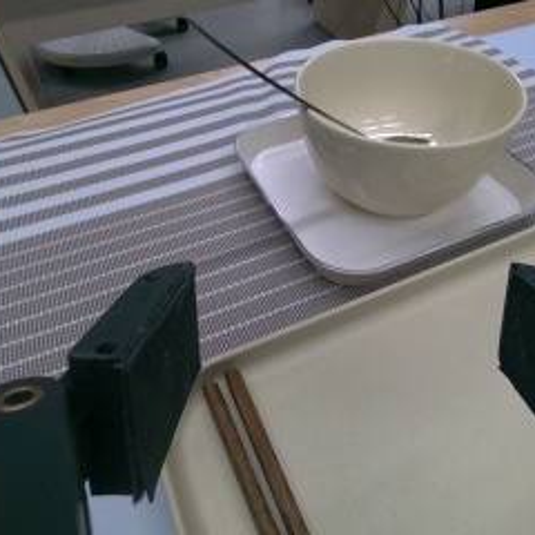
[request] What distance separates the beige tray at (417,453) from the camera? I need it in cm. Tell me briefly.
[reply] Roughly 18.4 cm from the viewpoint.
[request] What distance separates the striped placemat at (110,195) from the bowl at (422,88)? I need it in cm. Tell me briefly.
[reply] It's about 20.6 cm.
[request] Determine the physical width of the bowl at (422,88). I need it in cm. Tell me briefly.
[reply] It measures about 9.9 cm.
